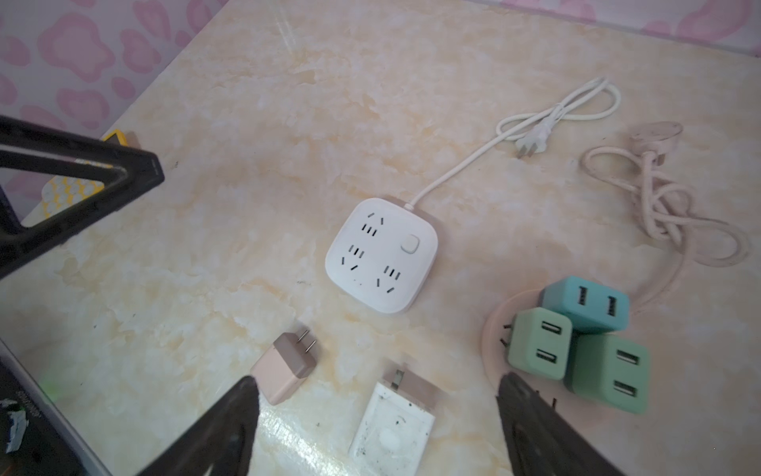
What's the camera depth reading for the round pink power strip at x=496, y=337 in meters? By my estimate, the round pink power strip at x=496, y=337 is 0.225 m from the camera.
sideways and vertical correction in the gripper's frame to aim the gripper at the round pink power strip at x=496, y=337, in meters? Aligning the claw with the round pink power strip at x=496, y=337 in gripper coordinates takes 0.102 m to the right and 0.083 m down.
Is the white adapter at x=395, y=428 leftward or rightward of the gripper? In this image, the white adapter at x=395, y=428 sits on the gripper's right.
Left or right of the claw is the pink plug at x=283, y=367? With respect to the fingers, the pink plug at x=283, y=367 is located on the left.
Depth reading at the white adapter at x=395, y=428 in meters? The distance between the lens and the white adapter at x=395, y=428 is 0.211 m.
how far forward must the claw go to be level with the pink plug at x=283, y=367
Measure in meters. Along the gripper's pointing direction, the pink plug at x=283, y=367 lies ahead of the fingertips by 0.107 m.
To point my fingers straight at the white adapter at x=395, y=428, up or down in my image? In image space, the end effector points at the white adapter at x=395, y=428 after moving down.
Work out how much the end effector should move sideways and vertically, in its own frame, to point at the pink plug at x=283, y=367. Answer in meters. The alignment correction needed for the pink plug at x=283, y=367 in gripper coordinates is 0.084 m to the left and 0.120 m down.
